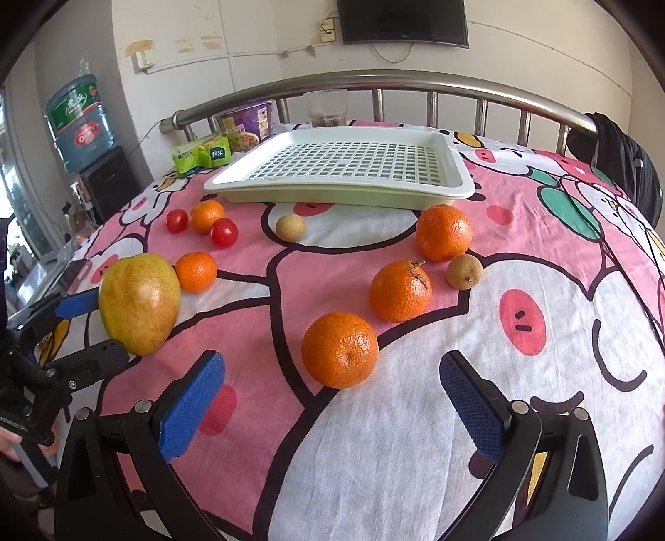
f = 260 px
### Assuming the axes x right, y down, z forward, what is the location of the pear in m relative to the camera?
[-0.122, 0.017, 0.130]

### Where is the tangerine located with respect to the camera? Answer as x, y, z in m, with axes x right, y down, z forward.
[0.004, 0.033, 0.115]

